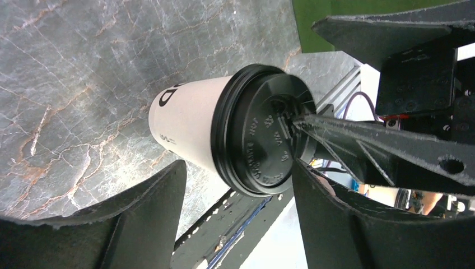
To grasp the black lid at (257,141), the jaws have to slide right.
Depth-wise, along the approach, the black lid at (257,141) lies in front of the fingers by 0.3 in.
